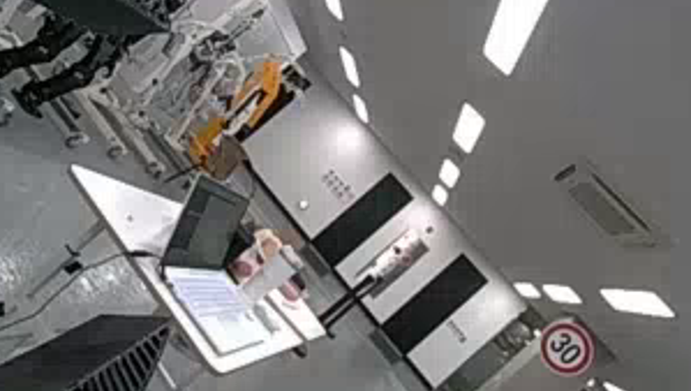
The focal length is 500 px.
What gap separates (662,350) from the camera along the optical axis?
17.898ft

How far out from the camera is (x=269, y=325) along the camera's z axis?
1512 millimetres

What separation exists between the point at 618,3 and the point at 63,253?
8.423ft

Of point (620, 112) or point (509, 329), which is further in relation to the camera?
point (509, 329)

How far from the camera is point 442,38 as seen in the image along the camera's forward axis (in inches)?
170.64

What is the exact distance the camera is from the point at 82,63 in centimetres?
318.6

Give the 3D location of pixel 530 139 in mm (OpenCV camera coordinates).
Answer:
(1634, -493, 4382)

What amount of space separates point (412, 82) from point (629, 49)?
3.424 meters

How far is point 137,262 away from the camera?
1.074m

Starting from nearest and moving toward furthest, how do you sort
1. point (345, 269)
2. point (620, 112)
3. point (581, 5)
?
point (581, 5)
point (620, 112)
point (345, 269)

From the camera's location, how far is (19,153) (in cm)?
272.9

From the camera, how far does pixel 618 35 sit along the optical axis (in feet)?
8.346

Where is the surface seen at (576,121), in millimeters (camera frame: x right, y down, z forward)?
(1646, -528, 3512)

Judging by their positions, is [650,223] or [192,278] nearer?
[192,278]

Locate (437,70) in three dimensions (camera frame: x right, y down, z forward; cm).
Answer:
(92.8, -125.6, 496.9)

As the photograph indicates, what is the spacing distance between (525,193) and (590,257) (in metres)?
0.933

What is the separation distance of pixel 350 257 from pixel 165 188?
220.98 inches

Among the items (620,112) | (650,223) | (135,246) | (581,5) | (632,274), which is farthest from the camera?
(632,274)

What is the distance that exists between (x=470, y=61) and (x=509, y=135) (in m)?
0.873

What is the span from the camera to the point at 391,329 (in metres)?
9.882

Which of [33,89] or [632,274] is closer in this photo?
[33,89]

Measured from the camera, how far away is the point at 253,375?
10.689 feet

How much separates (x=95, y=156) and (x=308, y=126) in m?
6.056
